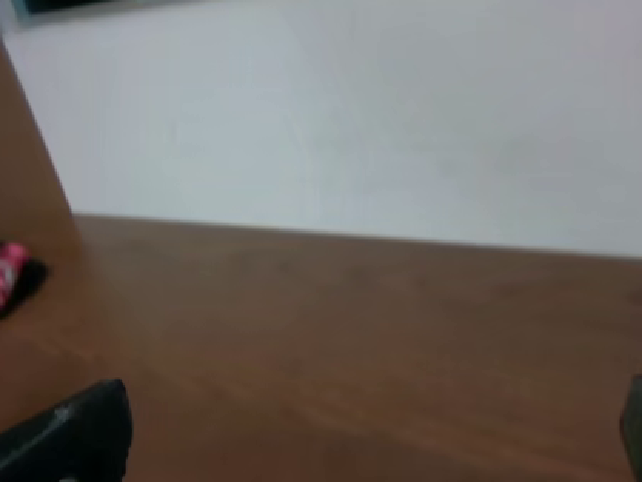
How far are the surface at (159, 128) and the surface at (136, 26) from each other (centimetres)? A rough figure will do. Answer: Estimated: 16 cm.
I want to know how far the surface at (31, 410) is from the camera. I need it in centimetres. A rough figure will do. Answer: Roughly 52 cm.
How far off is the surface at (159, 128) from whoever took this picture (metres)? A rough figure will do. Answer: It's 0.88 m away.
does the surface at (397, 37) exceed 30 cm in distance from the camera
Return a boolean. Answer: True
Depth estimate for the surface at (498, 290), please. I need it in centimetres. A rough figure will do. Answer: The surface at (498, 290) sits about 56 cm away.
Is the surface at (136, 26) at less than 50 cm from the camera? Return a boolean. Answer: False
